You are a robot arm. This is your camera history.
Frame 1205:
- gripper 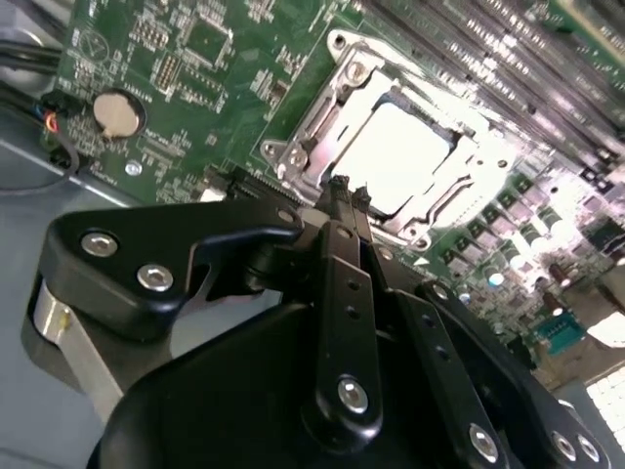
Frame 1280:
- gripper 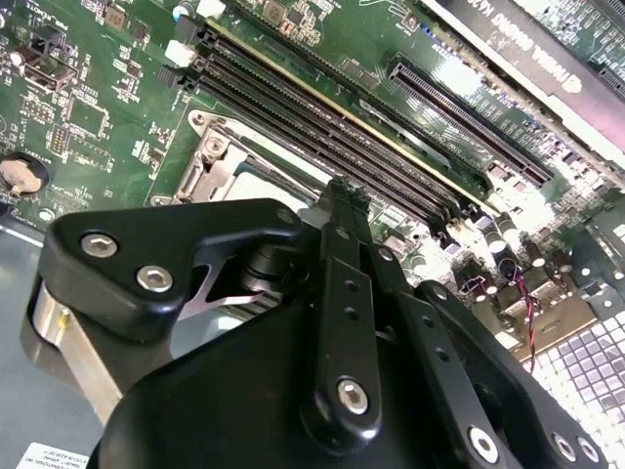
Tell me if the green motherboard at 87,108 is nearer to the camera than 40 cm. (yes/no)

Yes

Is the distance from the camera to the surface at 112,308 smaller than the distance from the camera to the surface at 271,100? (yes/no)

Yes

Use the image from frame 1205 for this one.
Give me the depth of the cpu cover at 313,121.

16.9 cm

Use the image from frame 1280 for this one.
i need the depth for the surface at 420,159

14.7 cm

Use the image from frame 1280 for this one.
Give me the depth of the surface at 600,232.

18.9 cm

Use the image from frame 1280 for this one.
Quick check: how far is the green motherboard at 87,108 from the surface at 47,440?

14.9 cm

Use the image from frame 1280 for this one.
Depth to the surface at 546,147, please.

17.3 cm

